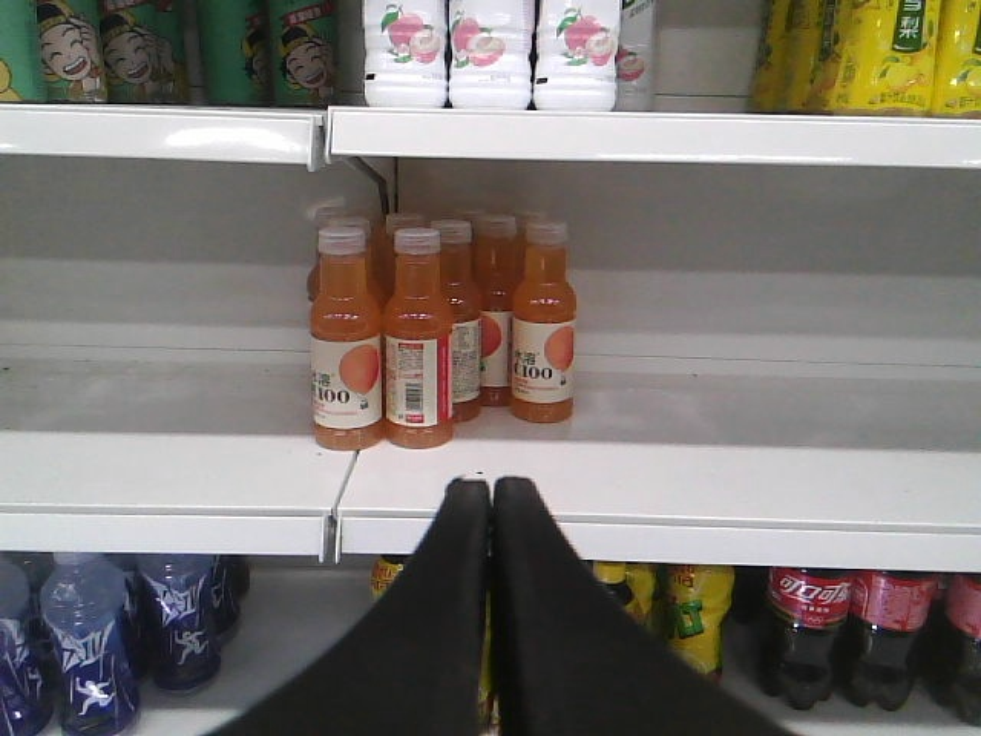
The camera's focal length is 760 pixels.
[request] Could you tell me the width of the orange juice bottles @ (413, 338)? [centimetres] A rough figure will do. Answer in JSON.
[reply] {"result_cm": 6}
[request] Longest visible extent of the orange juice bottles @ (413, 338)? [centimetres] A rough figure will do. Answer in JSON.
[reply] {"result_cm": 20}
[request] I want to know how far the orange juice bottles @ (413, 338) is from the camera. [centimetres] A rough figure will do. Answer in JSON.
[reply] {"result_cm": 66}
